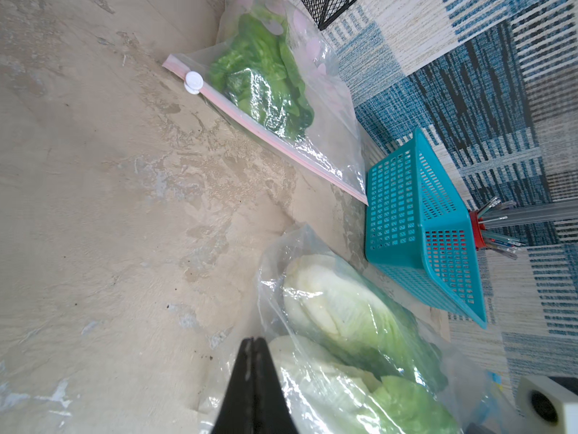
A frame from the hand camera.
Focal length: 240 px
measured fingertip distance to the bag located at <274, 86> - 21.3 centimeters
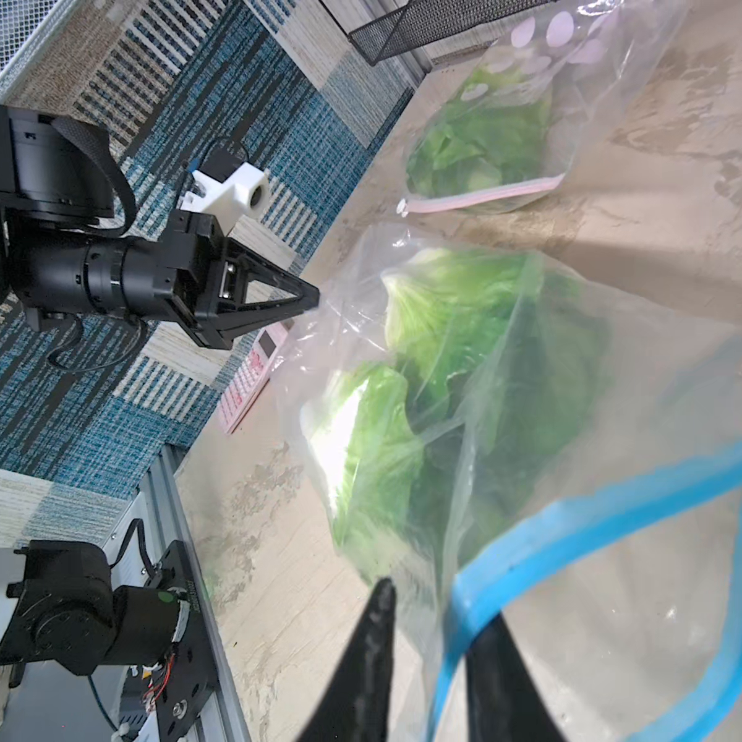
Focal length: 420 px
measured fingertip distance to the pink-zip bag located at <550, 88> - 34.4 centimeters
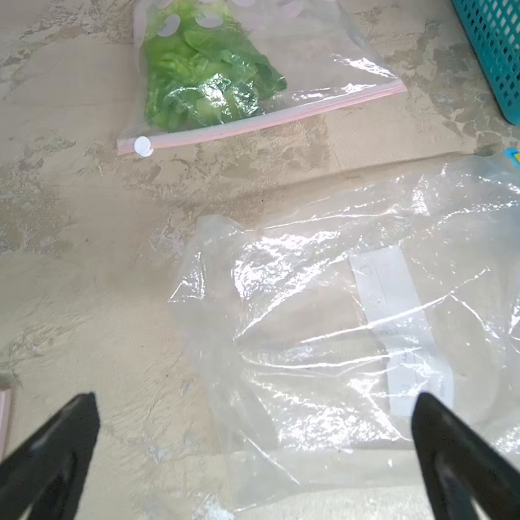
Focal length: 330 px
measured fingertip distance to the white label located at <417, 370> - 24.4 centimeters
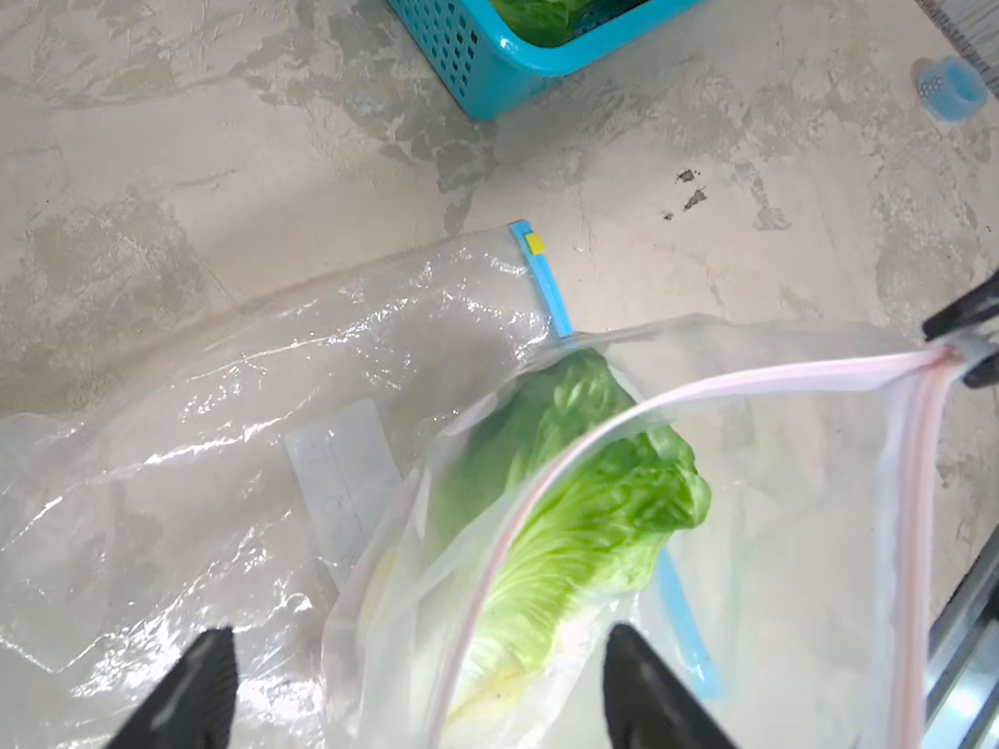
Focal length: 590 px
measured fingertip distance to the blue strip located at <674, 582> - 30.0 centimeters
